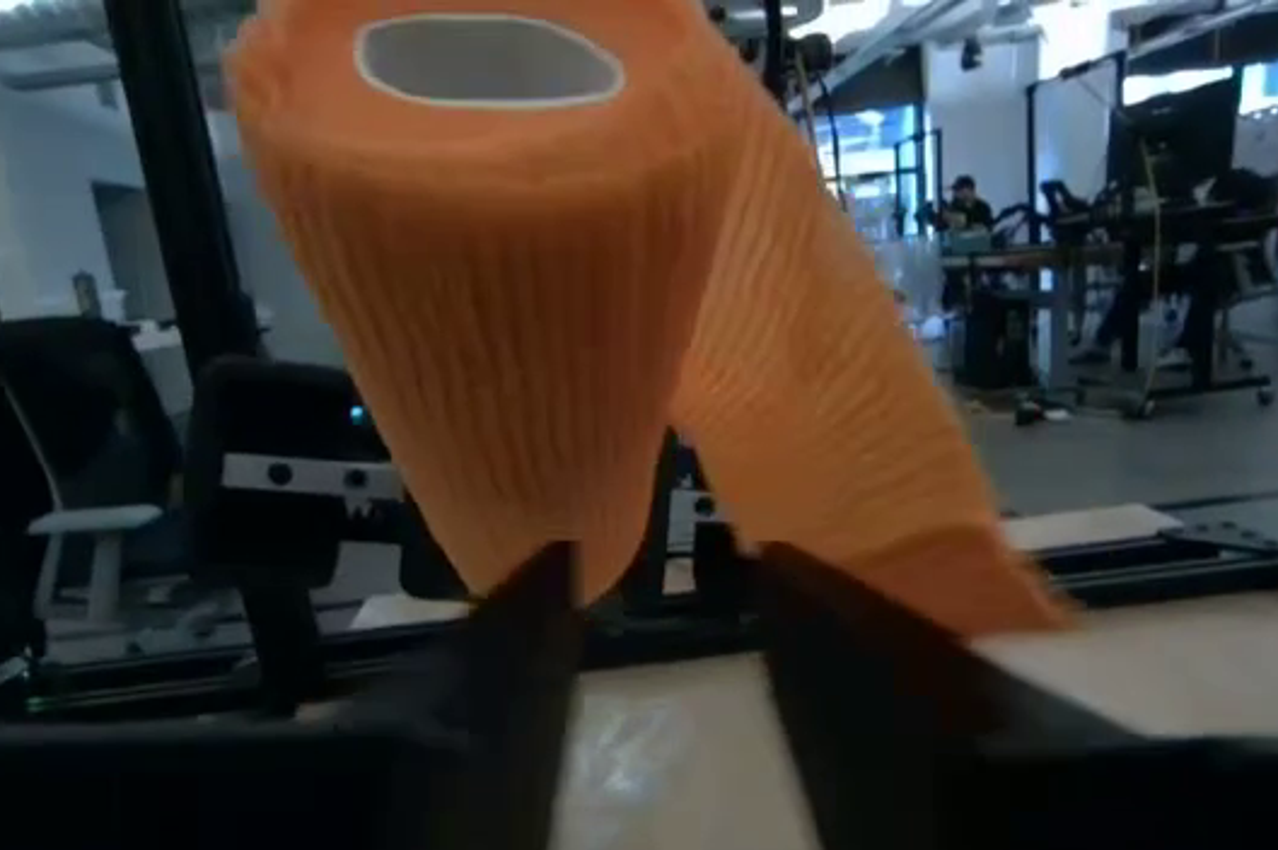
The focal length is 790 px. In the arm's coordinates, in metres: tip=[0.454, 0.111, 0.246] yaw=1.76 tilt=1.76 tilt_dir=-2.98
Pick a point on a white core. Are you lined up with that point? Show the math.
White core: at (489, 59)
Going straight down, the gripper lands at: (667, 570)
Offset right in the image ≈ -0.012 m
Offset up in the image ≈ -0.022 m, ignoring height (the point only appears above the landing spot because of the viewpoint)
Image right, in the arm's axes = (cos(yaw), sin(yaw)) = (cos(1.76), sin(1.76)) = (-0.188, 0.982)
Image up, in the arm's axes = (-sin(yaw), cos(yaw)) = (-0.982, -0.188)
Move = offset right · image right + offset up · image up = -0.012 · (-0.188, 0.982) + (-0.022) · (-0.982, -0.188) = (0.024, -0.008) m
Target = tip + move = (0.454, 0.111) + (0.024, -0.008) = (0.478, 0.103) m
Distance to move = √(0.024² + (-0.008)²) = 0.025 m
Lined up (within 0.02 m)? 0.025 ≥ 0.02, so no
